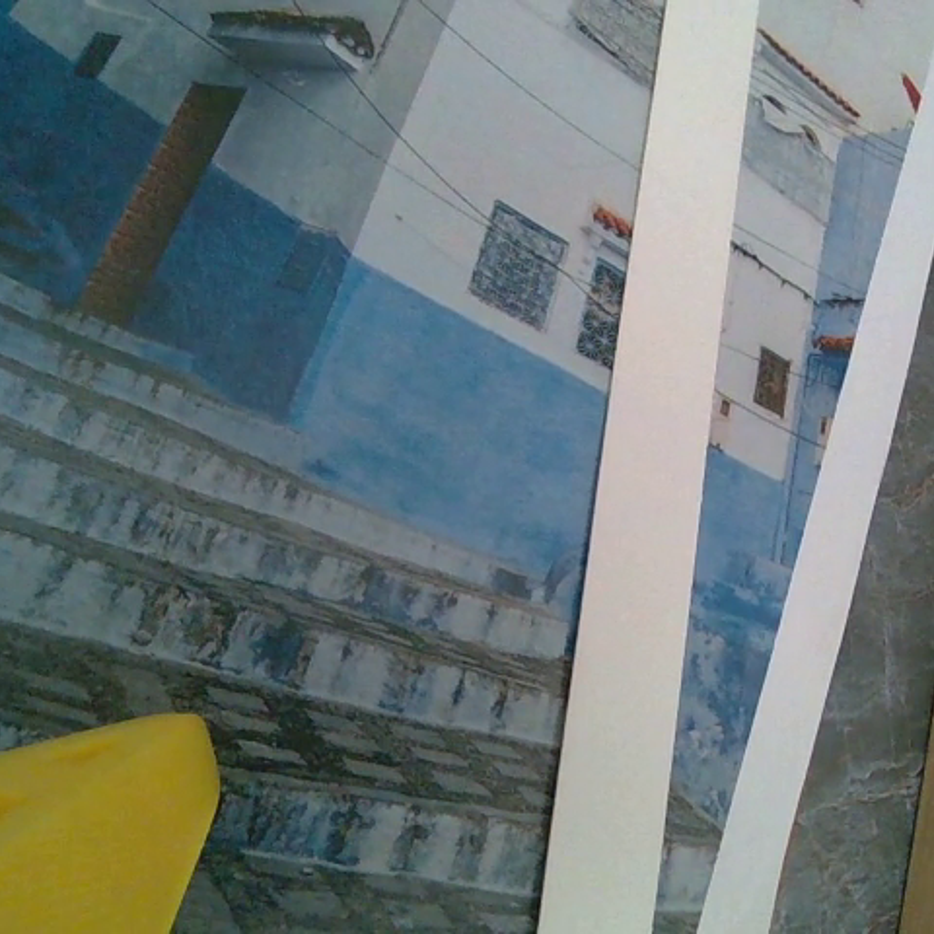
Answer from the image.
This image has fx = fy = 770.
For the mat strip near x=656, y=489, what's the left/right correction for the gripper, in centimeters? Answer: 1.4 centimeters right
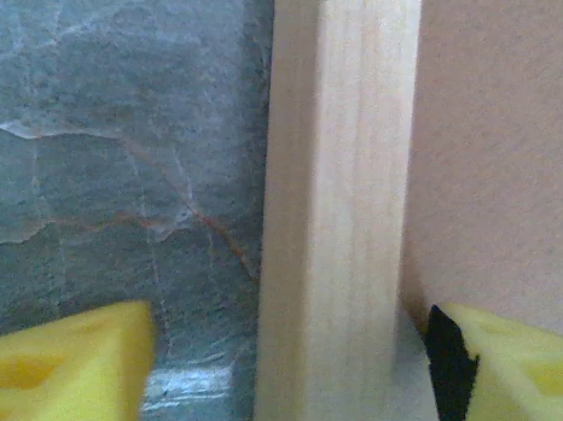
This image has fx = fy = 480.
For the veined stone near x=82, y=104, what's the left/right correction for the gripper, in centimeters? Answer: 3.8 centimeters left
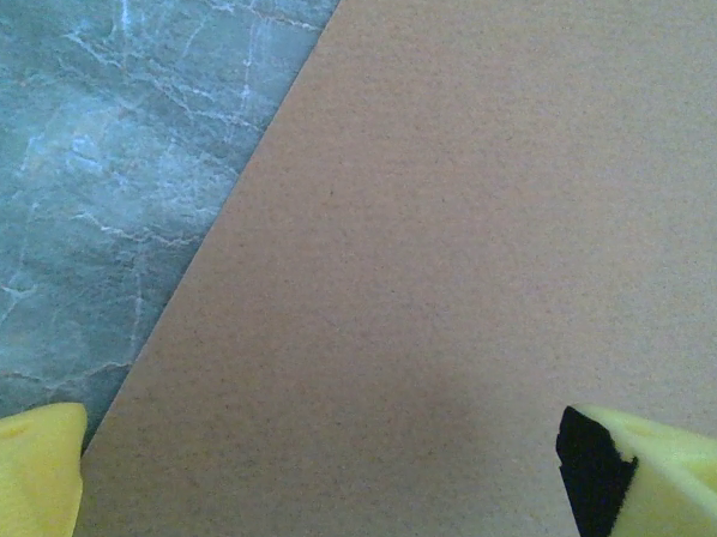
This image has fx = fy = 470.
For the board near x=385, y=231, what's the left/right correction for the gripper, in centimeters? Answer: 1.2 centimeters right
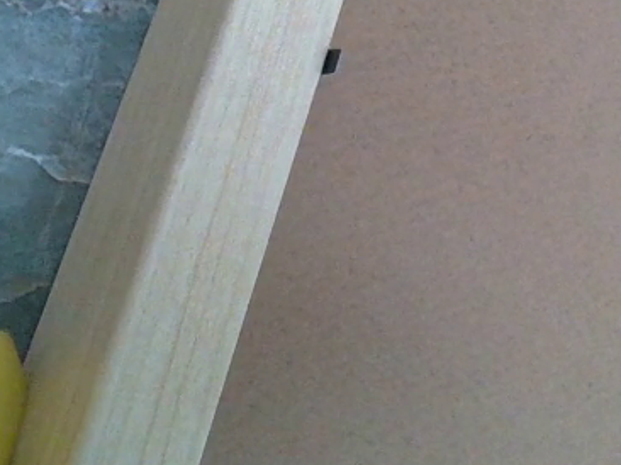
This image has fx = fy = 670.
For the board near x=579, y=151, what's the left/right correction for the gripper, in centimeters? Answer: 6.5 centimeters right
